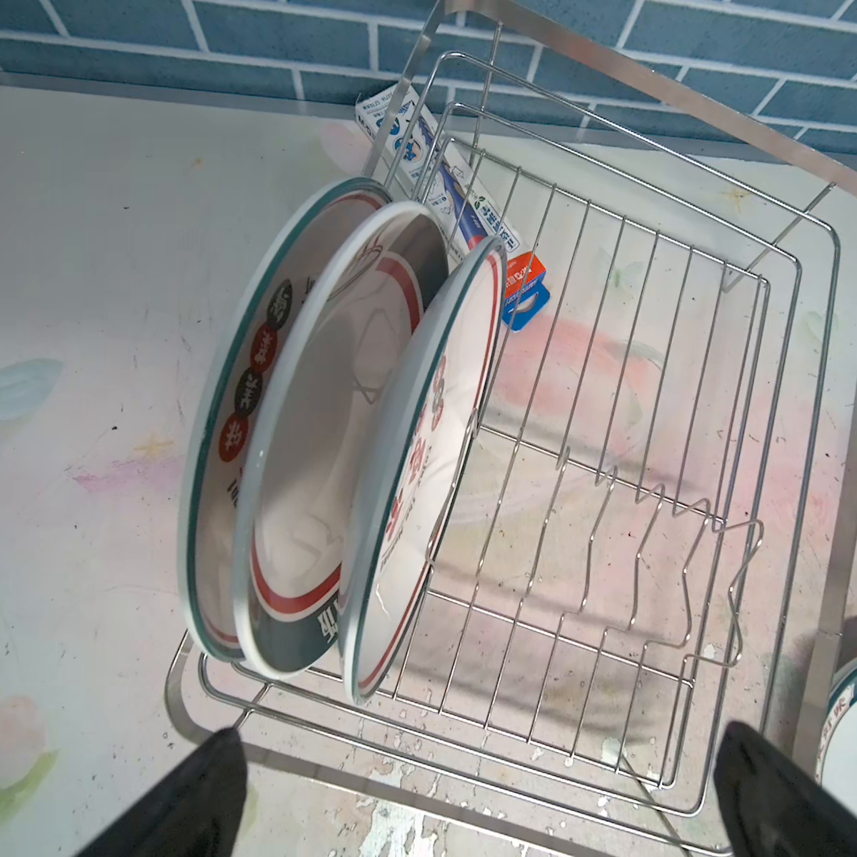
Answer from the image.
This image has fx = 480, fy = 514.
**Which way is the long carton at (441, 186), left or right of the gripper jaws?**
Should be left.

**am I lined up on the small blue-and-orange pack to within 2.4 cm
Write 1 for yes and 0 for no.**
0

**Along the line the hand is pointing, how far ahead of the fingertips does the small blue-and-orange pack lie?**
I'd say 32.6 cm.

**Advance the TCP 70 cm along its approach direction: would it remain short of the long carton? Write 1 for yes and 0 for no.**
0

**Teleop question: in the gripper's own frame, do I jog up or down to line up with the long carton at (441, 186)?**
Move the gripper up.

